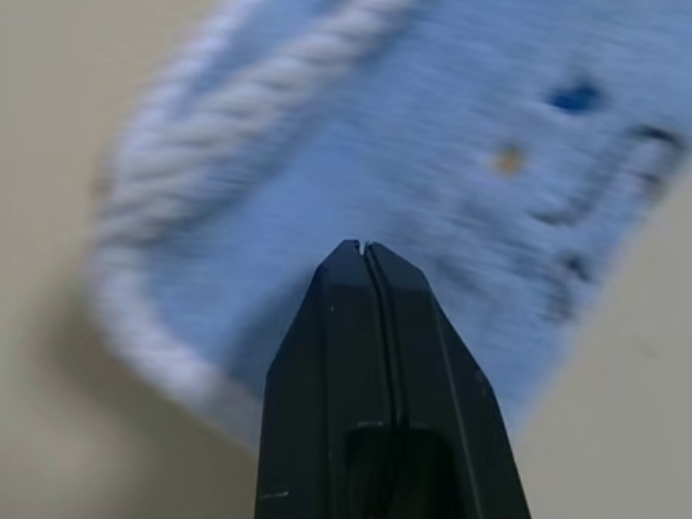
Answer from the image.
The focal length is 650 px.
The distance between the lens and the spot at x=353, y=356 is 9.0 cm.
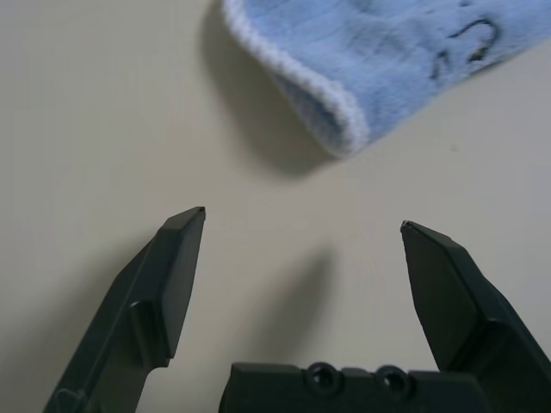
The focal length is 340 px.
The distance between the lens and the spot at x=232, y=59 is 15.6 cm.
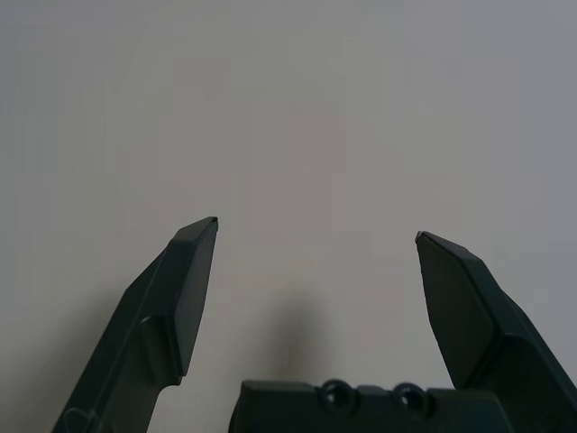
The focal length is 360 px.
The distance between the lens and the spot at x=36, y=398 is 14.8 cm.
